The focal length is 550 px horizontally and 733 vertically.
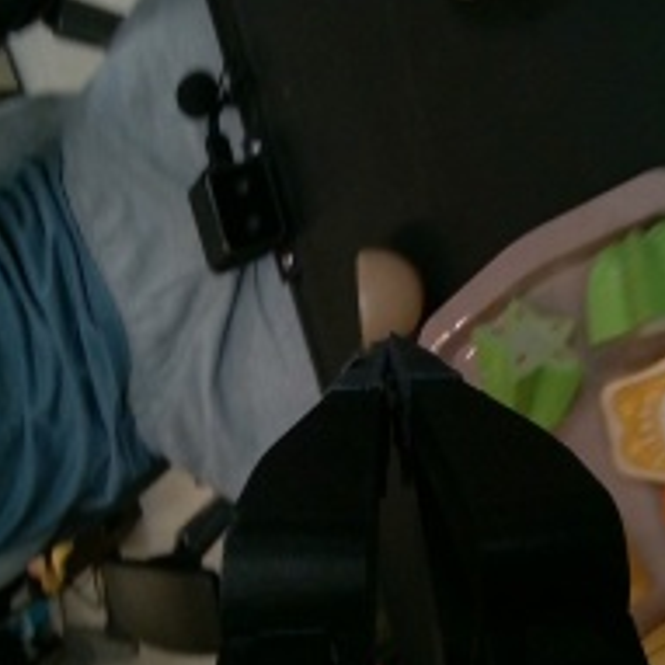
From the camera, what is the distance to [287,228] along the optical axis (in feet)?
1.19

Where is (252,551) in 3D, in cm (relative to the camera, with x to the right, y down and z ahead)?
(-1.0, 2.1, 7.3)

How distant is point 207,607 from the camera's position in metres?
0.59

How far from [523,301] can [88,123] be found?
1.753 feet

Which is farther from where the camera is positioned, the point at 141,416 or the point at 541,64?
the point at 141,416

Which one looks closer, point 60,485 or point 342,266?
point 342,266

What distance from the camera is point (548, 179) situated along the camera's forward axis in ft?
0.85

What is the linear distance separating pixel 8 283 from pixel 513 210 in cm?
52.8

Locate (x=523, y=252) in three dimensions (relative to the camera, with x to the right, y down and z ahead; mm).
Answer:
(94, -29, 261)

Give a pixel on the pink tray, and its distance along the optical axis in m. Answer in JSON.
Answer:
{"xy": [590, 426], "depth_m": 0.258}

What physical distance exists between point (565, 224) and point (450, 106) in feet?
0.26

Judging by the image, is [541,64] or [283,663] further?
[541,64]

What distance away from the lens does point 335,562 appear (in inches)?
2.83

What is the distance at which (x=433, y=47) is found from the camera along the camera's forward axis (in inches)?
11.26

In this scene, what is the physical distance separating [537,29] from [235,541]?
0.812 ft

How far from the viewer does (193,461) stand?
669 millimetres

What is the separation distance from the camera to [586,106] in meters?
0.24

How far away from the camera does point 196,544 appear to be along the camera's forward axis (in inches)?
27.04
